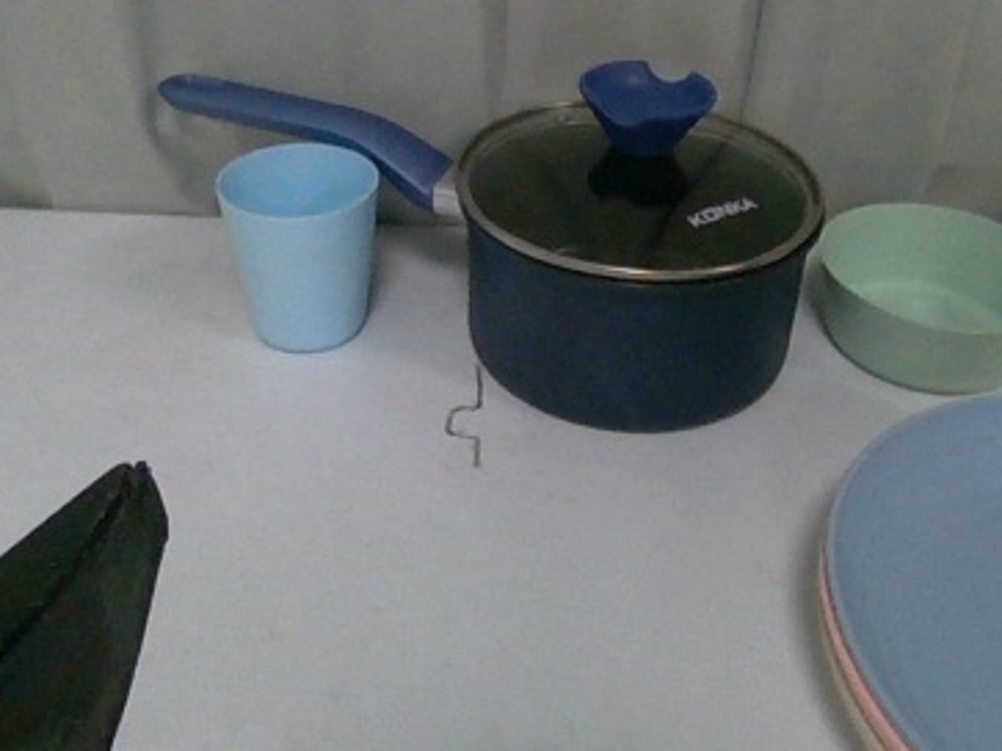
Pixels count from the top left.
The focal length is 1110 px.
Does the width of the blue cup exceed 3 cm? Return JSON.
=> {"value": true}
In the frame, is the green bowl at pixel (939, 296) to the right or to the left of the blue cup? Return JSON.
=> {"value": "right"}
For the blue cup, the stationary target, which direction must the saucepan be moved horizontally in the image? Return JSON.
=> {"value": "left"}
